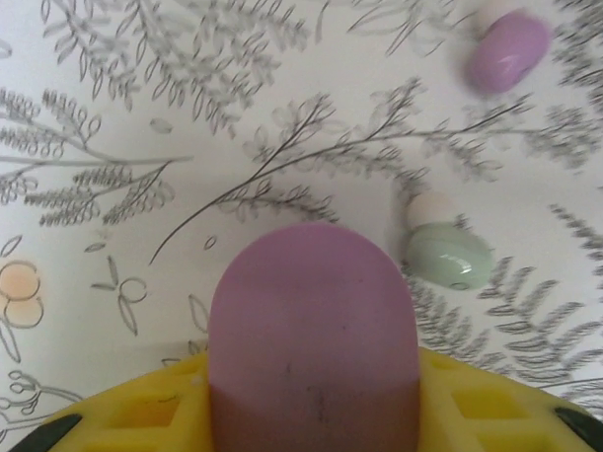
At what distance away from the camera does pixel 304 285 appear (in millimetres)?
73

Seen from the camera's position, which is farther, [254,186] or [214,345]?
[254,186]

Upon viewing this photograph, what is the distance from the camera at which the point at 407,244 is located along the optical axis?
105 mm

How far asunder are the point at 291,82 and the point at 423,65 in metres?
0.04

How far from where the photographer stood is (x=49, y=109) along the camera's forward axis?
0.10m

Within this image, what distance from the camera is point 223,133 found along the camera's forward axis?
0.10 m

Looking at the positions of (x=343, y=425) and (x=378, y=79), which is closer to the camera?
(x=343, y=425)

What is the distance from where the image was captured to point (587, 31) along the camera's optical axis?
0.361ft

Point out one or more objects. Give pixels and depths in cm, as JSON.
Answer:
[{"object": "lilac case", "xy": [314, 307], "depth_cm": 7.2}]

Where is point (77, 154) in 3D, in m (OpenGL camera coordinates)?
(-0.060, 0.019, -0.103)

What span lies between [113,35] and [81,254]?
60 mm

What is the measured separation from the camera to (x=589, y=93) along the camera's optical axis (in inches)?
4.31

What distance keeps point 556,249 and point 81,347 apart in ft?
0.44

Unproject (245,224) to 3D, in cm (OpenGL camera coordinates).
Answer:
(-1.5, 0.0, -10.4)

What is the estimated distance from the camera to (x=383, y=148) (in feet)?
0.35

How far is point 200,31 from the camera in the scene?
0.10 m

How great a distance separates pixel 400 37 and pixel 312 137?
0.04 m
